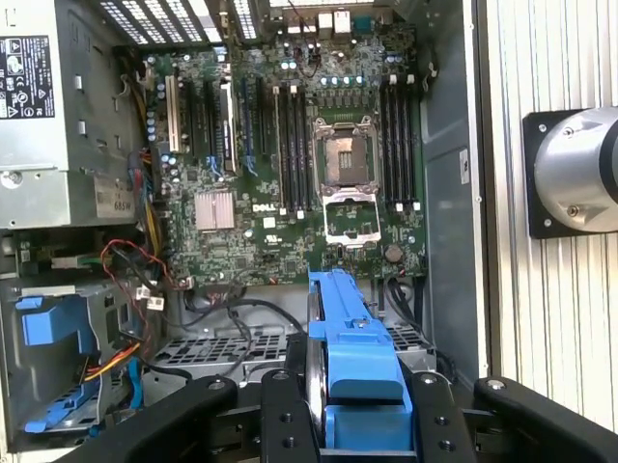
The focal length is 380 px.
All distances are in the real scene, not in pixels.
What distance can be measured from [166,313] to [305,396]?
402 millimetres

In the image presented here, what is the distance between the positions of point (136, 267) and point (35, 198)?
0.111m

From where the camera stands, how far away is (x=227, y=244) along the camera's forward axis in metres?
0.458

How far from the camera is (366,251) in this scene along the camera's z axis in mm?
465

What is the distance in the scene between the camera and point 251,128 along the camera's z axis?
0.451 m

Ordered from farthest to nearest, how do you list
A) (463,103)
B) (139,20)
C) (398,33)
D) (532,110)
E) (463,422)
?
(532,110)
(398,33)
(139,20)
(463,103)
(463,422)

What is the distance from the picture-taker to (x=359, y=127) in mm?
453

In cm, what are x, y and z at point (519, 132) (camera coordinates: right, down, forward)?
(27.1, -13.4, 48.7)

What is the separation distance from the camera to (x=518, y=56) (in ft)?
1.573

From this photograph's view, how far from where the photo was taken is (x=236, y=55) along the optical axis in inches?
16.52

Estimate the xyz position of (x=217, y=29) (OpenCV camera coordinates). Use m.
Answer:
(-0.098, -0.226, 0.412)

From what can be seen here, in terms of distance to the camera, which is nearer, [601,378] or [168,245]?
[168,245]

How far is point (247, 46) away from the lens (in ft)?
1.475

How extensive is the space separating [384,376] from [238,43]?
42.9 centimetres

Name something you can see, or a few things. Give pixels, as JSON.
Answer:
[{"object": "cables", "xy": [134, 266]}]

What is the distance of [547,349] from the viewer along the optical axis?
1.610 feet

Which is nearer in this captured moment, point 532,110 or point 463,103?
point 463,103

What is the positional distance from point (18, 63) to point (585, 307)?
0.664 metres
